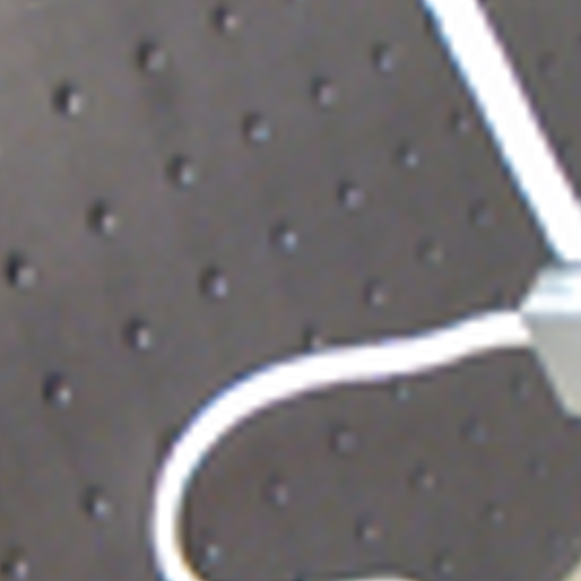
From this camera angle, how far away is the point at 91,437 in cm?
24.1

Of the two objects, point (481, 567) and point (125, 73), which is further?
point (481, 567)

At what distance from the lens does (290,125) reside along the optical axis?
27.2cm

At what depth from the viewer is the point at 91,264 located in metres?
0.240

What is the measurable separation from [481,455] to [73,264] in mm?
155

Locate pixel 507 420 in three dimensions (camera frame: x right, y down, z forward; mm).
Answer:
(78, 35, 322)

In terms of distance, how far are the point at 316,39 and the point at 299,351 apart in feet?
0.236

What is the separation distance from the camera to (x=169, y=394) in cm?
25.3

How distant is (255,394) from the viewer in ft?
0.824

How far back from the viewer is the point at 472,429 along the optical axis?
1.039ft

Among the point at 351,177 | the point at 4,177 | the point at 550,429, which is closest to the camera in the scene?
the point at 4,177

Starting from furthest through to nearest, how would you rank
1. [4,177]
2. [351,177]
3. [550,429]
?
[550,429] > [351,177] > [4,177]

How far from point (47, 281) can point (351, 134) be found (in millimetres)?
102

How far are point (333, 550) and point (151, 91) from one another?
12.1 cm

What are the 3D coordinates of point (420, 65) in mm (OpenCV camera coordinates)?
(43, -57, 298)

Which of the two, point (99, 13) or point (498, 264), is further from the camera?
point (498, 264)

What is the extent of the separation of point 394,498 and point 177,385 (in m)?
0.083

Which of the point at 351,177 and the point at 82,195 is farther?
the point at 351,177

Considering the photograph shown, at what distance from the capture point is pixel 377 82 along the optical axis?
0.946ft

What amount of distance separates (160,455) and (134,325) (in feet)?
0.093

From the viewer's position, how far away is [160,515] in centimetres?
24.6

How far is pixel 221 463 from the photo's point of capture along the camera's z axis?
0.261 meters

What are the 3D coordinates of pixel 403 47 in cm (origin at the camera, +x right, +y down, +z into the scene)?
(3.7, -6.0, 29.4)
